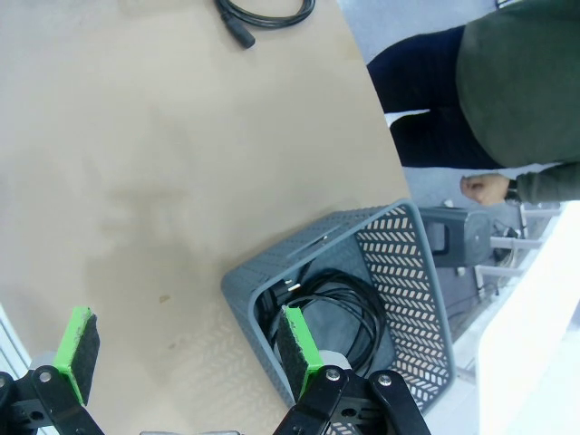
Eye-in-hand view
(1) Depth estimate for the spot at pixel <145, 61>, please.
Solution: About 38.8 cm
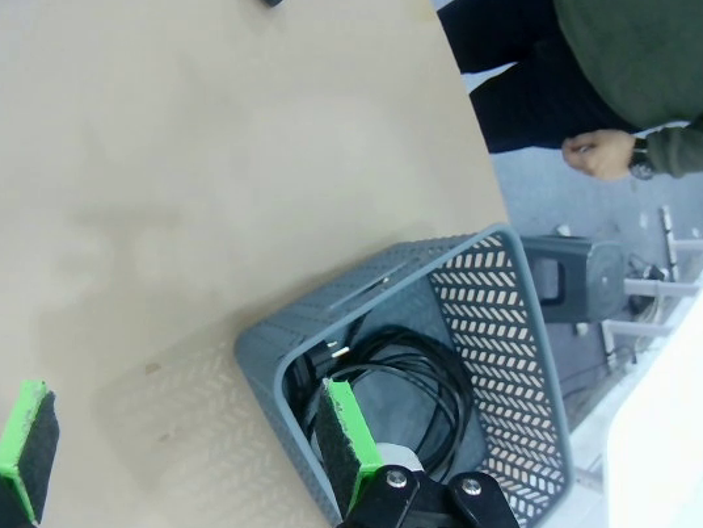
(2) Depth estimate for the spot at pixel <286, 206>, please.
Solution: About 38.0 cm
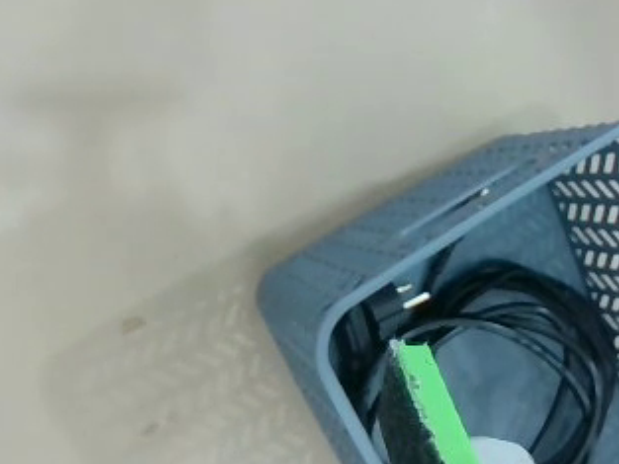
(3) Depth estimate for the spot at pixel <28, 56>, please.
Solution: About 39.9 cm
